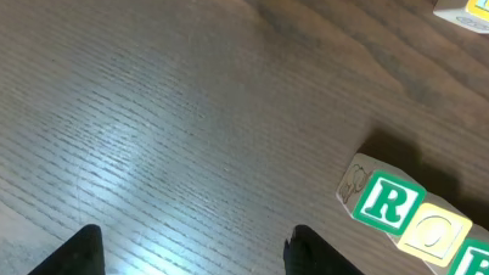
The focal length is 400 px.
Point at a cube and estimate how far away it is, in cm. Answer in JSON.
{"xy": [381, 195], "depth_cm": 20.4}
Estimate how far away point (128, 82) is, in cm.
23.4
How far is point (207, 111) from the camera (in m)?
0.234
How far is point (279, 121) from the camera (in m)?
0.232
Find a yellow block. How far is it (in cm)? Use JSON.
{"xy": [438, 229], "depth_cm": 20.5}
